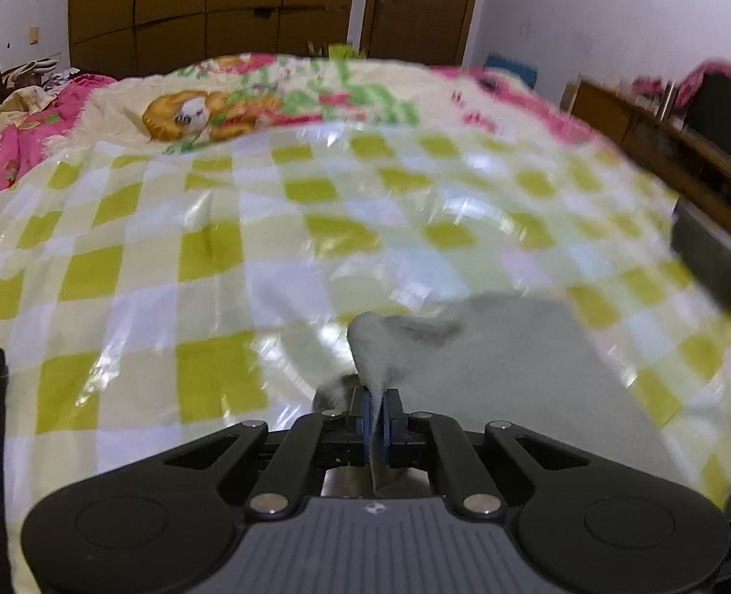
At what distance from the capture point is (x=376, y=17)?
6.965ft

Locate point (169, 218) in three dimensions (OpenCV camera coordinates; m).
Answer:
(-0.182, -0.074, 0.296)

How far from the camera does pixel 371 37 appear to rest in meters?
2.243

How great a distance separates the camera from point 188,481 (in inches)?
2.40

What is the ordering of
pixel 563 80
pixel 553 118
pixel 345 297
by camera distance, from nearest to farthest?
pixel 345 297 < pixel 553 118 < pixel 563 80

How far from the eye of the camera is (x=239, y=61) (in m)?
0.808

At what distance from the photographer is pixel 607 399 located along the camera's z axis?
0.197m

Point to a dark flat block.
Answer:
(712, 261)

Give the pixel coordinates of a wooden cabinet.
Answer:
[663,139]

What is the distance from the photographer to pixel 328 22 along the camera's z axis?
5.545 ft

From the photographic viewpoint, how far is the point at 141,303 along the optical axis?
234 millimetres

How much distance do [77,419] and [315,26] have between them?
2270 millimetres

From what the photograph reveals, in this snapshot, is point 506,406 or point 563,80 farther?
point 563,80

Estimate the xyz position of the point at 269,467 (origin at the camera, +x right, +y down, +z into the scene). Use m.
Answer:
(-0.022, 0.038, 0.072)

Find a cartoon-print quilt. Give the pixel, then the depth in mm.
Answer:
(254,105), 554 mm

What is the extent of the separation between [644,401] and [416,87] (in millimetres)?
808

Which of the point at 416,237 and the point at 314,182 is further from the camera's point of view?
the point at 314,182

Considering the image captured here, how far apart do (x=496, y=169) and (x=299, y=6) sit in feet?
6.286

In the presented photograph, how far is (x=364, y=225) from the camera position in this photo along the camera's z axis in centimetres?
33.3

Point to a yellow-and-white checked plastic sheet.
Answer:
[215, 265]

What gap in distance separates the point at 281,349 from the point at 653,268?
471 mm
